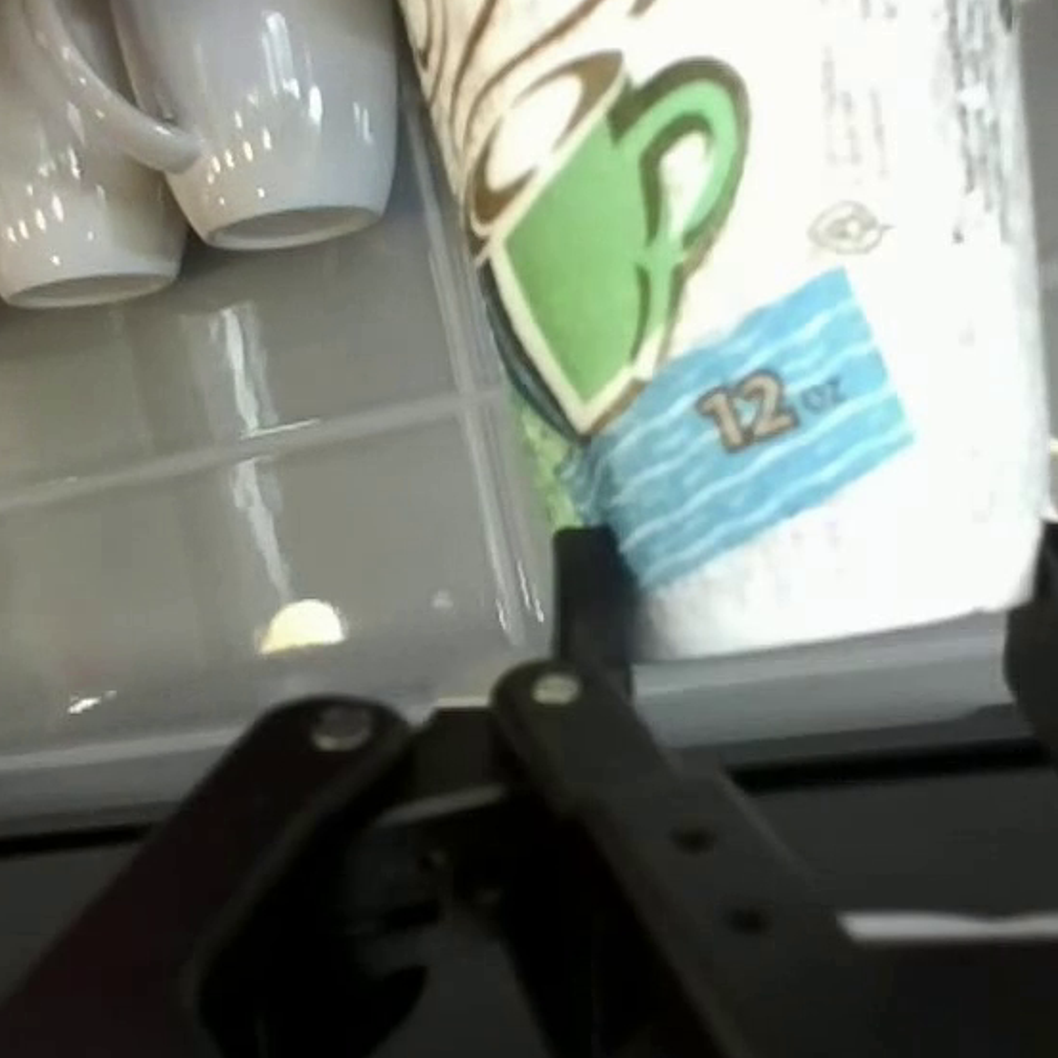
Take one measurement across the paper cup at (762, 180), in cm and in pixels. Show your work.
Actual size ≈ 6.2 cm
Edges: (461, 203), (1026, 161)
Size in pixels = √((1026 - 461)² + (203 - 161)²) = 567 px
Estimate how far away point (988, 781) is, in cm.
37.7
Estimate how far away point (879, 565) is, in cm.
14.7
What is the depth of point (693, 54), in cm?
14.1
